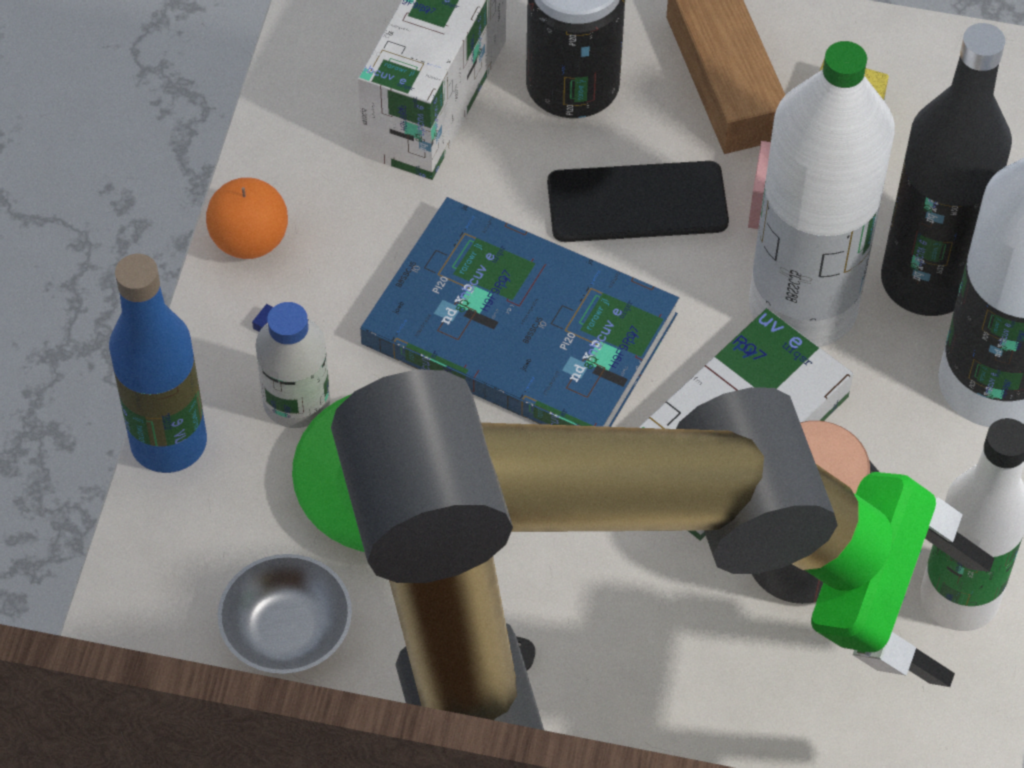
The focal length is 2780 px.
Question: How far is the block at [728, 69] from where the picture was taken? Answer in m.
Answer: 2.3m

Question: Can you tell how far the phone at [637, 201] is from the camera? Answer in m.
Answer: 2.3m

Question: distance from camera to the bottle at [292, 366]? Answer in m.
Answer: 2.1m

Question: How far are pixel [263, 649] and the phone at [637, 201] from each other? Answer in m.
Answer: 0.5m

Question: Depth estimate for the book at [520, 319], please. Answer in m.
Answer: 2.2m

Question: What's the depth to pixel [350, 34]? Answer in m.
Answer: 2.4m

Question: If I'm looking through this camera, how far away is pixel [442, 12]? Answer in m.
Answer: 2.2m

Question: How far are the bottle at [292, 366] and the block at [728, 69] from each other? Answer in m.
Answer: 0.5m

